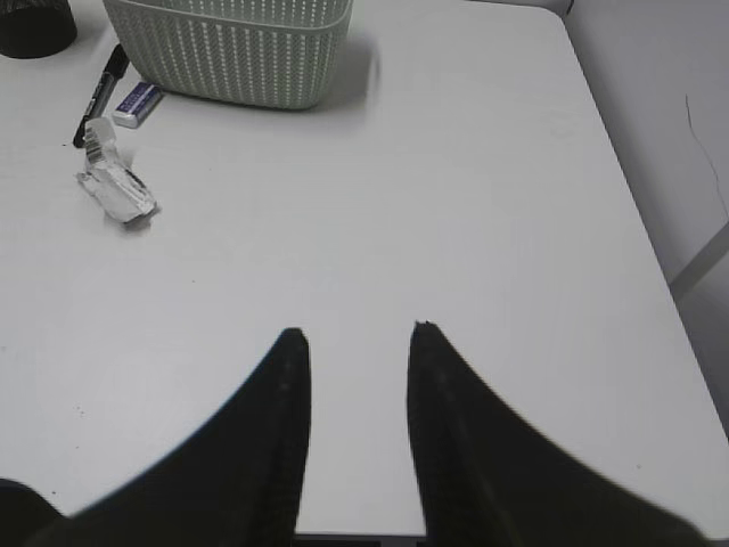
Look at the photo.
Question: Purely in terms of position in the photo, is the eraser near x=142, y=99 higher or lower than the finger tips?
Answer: higher

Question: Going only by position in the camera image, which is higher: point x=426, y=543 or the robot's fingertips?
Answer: the robot's fingertips

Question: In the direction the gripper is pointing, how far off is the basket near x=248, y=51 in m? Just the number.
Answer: 0.384

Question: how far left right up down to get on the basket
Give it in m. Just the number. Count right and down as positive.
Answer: -0.084, -0.032

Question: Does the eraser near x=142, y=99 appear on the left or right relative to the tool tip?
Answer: left

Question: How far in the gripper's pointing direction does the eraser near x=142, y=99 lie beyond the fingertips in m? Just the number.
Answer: 0.406

